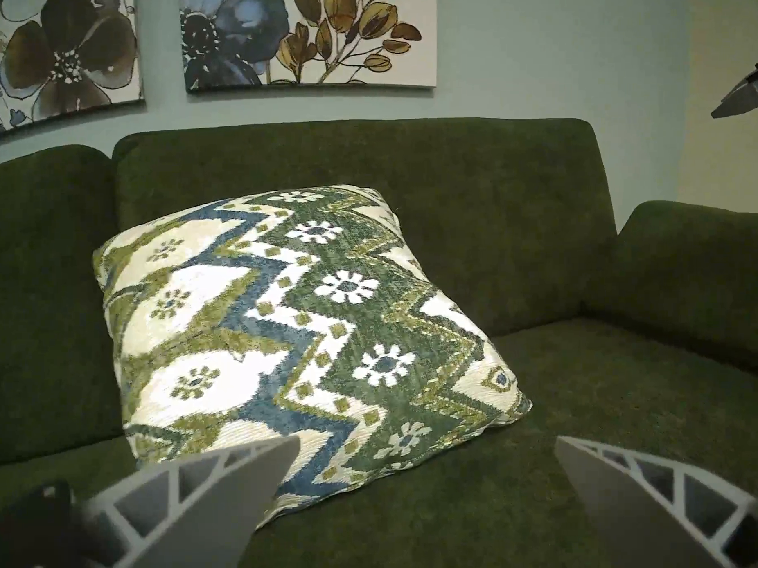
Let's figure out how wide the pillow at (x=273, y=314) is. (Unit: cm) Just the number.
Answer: 32.7
